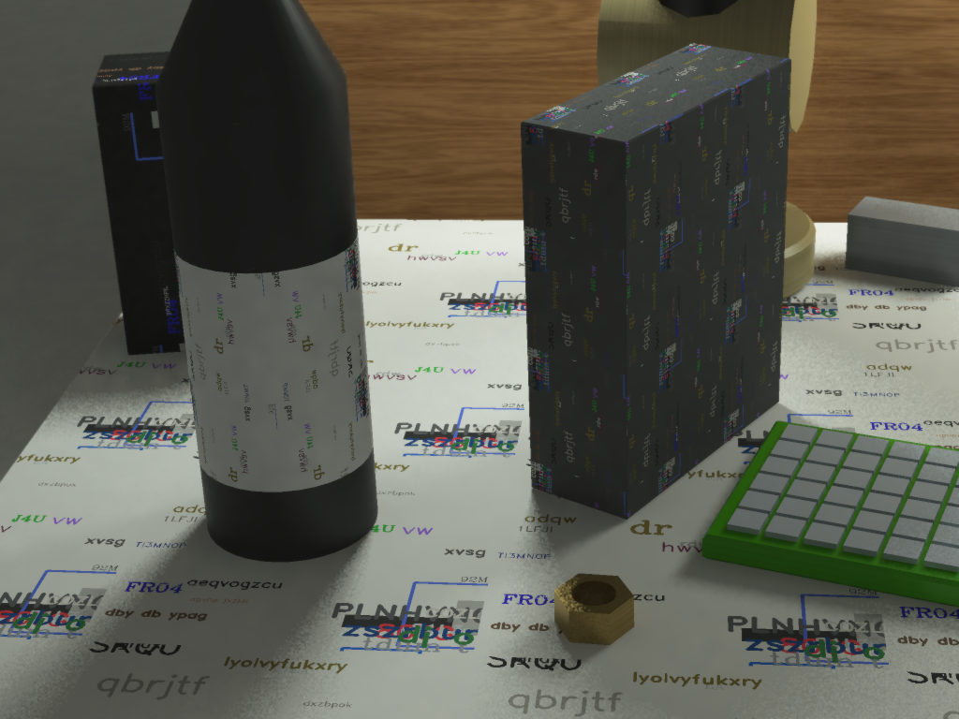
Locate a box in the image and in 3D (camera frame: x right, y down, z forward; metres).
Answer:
(654, 271), at (0.085, -0.043, 0.883)

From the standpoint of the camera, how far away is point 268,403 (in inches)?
33.84

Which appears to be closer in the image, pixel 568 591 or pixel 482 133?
pixel 568 591

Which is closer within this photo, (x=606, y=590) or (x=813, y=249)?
(x=606, y=590)

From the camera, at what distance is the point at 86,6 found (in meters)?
4.967

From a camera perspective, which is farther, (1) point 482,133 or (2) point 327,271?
(1) point 482,133

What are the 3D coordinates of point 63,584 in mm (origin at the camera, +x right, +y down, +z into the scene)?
(-203, 110, 887)

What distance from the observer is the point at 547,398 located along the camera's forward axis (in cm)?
92.4

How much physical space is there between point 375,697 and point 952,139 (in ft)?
3.129

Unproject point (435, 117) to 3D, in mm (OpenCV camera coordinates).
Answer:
(-39, -215, 1609)

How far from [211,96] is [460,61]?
0.804m

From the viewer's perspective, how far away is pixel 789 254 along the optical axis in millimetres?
1146

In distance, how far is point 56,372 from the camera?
2868 millimetres

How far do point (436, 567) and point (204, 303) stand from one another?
172mm

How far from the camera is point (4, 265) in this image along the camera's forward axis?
328.2cm

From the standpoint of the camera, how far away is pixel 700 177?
897 millimetres

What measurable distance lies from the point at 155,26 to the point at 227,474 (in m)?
4.032

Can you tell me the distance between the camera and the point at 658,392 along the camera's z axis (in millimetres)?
915
